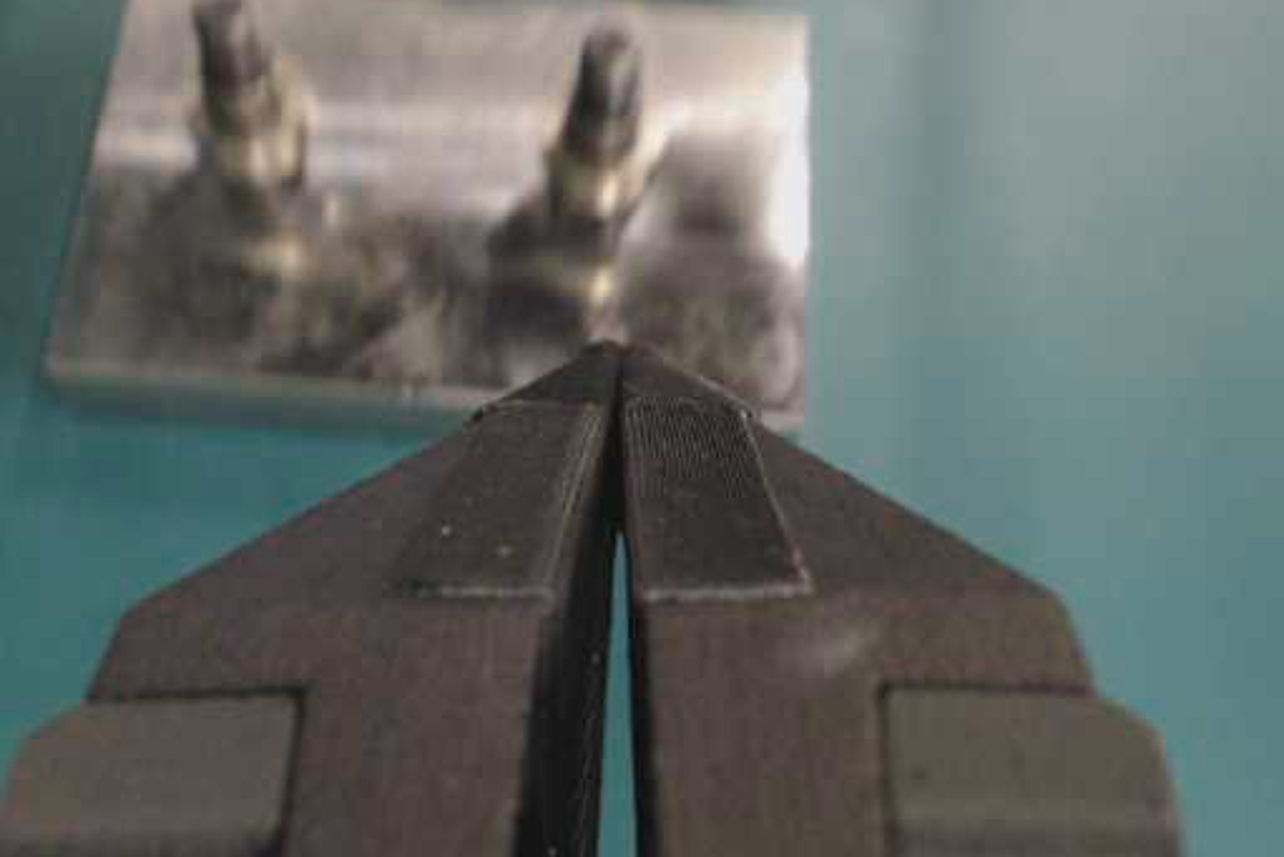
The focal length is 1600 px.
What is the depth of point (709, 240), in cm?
33.1
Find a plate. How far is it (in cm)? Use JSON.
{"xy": [440, 197], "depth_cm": 33.0}
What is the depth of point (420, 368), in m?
0.312
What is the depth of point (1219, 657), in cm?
32.1
